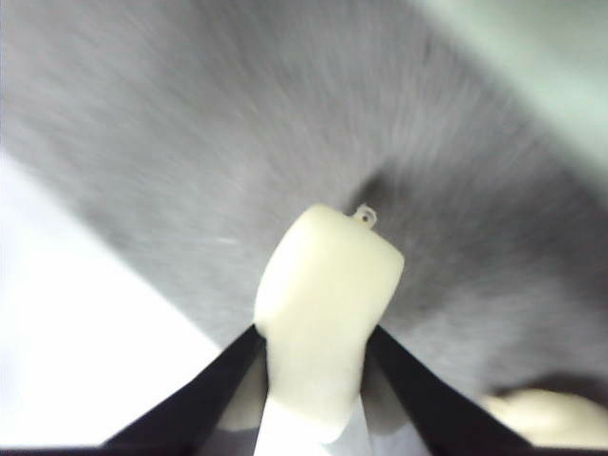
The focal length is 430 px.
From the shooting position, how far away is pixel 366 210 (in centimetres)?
15.2

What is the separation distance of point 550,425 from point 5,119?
233mm

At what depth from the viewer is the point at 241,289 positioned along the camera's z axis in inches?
6.78

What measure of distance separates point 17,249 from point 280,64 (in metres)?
0.14

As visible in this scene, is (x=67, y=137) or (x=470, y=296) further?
(x=67, y=137)

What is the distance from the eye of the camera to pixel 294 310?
0.10 meters

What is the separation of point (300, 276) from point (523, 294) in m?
0.09

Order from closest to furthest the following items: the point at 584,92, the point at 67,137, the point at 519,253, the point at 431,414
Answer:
1. the point at 431,414
2. the point at 584,92
3. the point at 519,253
4. the point at 67,137

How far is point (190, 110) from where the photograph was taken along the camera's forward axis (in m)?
0.16

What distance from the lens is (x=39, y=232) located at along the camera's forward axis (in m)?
0.19

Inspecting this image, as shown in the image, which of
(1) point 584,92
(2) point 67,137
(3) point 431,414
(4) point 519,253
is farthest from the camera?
(2) point 67,137

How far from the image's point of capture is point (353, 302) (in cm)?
10.4

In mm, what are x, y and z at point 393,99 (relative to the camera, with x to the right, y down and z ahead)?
(29, -42, 140)

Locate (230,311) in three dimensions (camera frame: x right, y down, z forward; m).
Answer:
(-0.030, 0.034, 0.176)

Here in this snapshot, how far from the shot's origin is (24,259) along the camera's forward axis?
19.4 centimetres

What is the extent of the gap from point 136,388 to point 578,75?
20.8 centimetres

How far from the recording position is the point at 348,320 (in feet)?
0.34

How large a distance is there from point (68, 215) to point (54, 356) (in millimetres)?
71

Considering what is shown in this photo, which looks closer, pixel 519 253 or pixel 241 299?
pixel 519 253

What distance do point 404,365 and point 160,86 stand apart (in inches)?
5.03

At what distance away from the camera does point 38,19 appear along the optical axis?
0.531 ft

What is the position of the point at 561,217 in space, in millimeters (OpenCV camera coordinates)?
(83, -4, 138)

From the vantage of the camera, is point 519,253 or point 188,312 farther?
point 188,312
